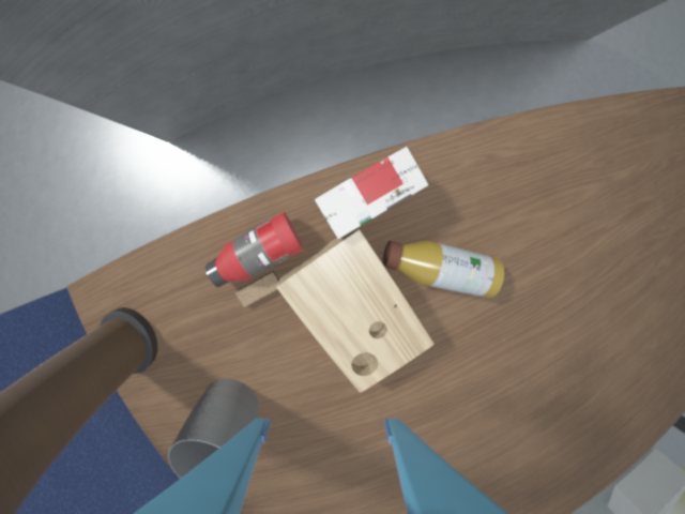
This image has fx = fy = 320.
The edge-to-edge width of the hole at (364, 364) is 3 centimetres.
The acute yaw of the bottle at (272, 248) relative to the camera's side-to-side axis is 27 deg.
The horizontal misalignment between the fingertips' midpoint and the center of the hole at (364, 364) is 9 centimetres.
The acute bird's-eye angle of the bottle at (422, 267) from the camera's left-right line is 13 deg.
